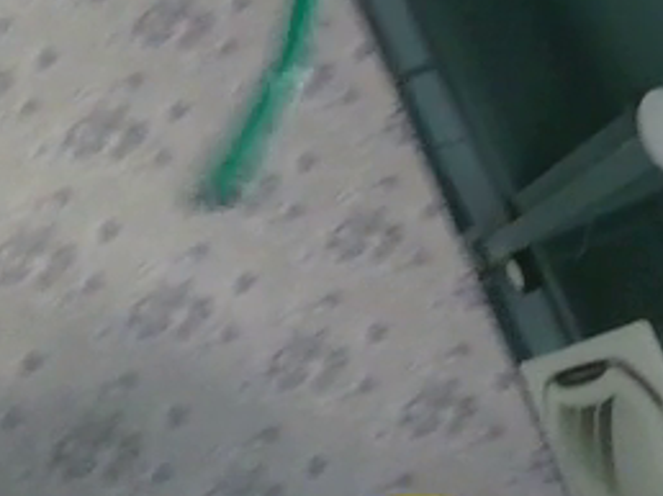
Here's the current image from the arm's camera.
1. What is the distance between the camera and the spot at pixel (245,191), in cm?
62.6 cm
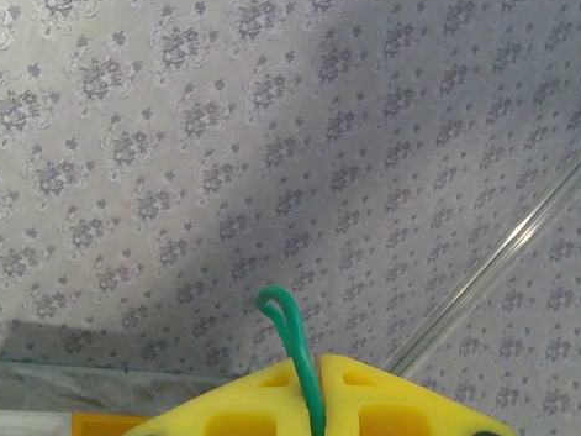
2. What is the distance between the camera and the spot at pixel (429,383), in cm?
102.3 cm
